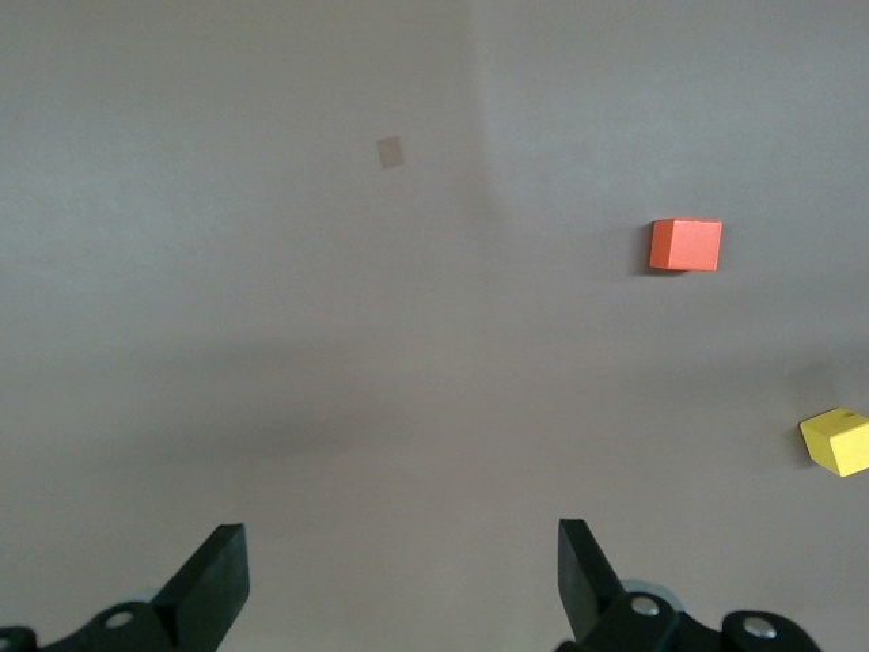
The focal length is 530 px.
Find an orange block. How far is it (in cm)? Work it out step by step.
Position in the image: (686, 243)
Edge pixels: (683, 269), (688, 218)
Apparent span = sqrt((688 - 683)^2 + (269 - 218)^2) = 51 px
True span: about 5.0 cm
Distance from the camera = focal length * true span / apparent span = 530 * 5.0 / 51 = 52.0 cm
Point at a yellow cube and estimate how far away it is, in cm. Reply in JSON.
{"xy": [837, 433], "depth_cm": 54.5}
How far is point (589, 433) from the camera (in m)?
0.592
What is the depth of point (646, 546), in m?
0.615
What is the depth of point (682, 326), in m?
0.572
